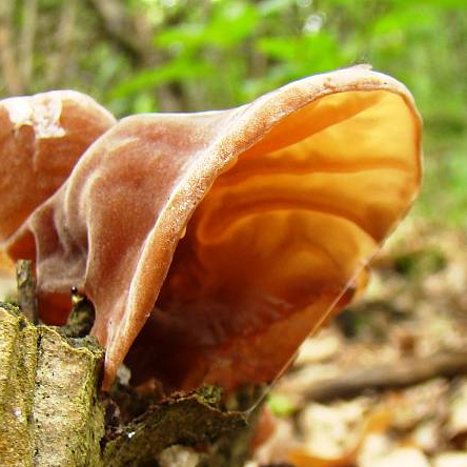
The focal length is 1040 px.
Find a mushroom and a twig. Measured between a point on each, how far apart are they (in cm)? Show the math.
Mushroom: at (217, 223), depth ≈ 14.6 cm
Twig: at (26, 289), depth ≈ 13.5 cm
Offset across the image ≈ 2.7 cm
Depth offset = 14.6 - 13.5 = 1.1 cm
Distance = √(offset across the image² + depth offset²) = √(2.7² + 1.1²) = 2.9 cm
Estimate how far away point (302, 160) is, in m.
0.144
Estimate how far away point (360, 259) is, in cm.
15.3
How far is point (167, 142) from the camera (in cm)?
13.1
